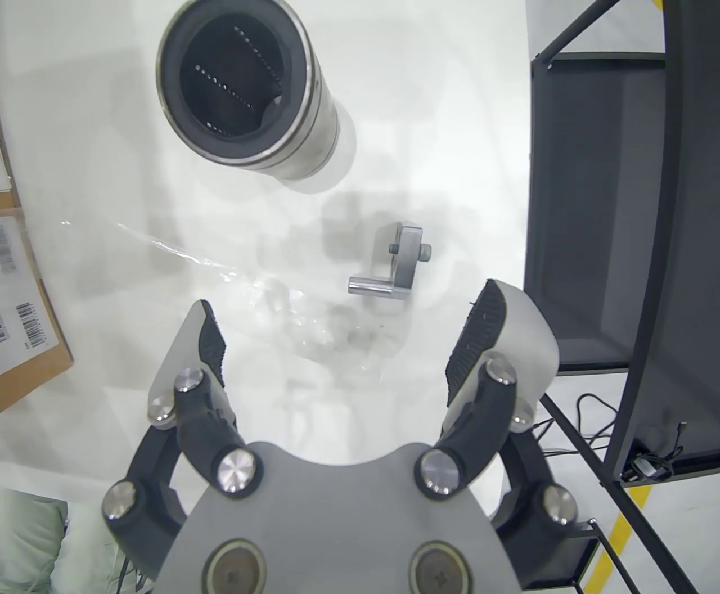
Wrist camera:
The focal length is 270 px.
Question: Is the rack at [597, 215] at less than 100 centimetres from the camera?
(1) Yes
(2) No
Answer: 1

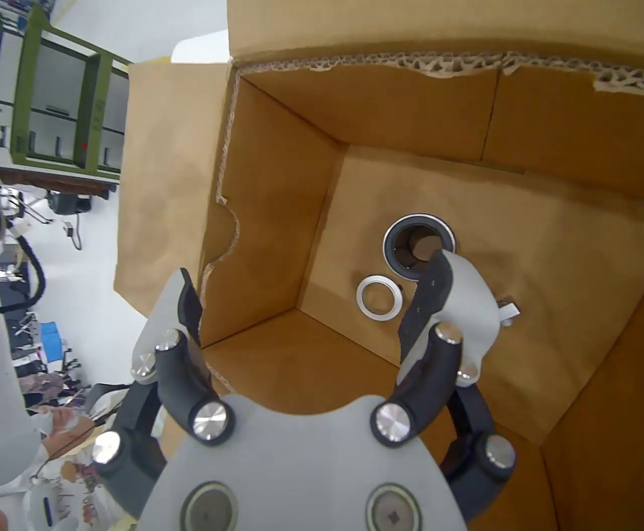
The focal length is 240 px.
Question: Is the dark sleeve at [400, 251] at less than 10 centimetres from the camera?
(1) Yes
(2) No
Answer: 2

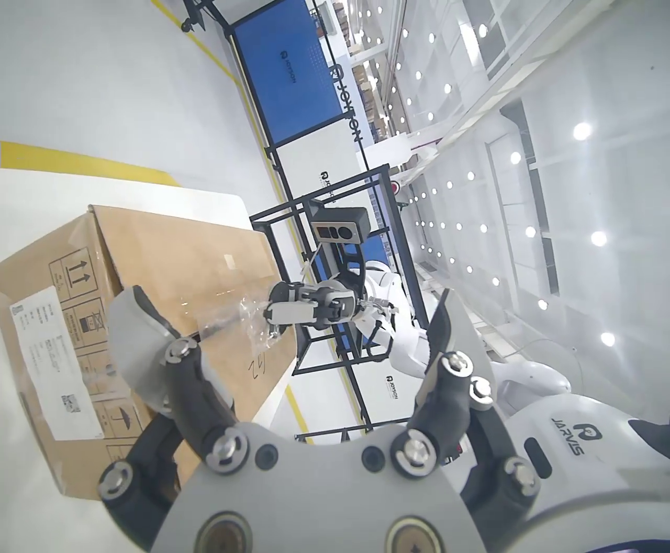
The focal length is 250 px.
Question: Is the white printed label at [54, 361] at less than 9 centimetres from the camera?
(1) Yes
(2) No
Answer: 2

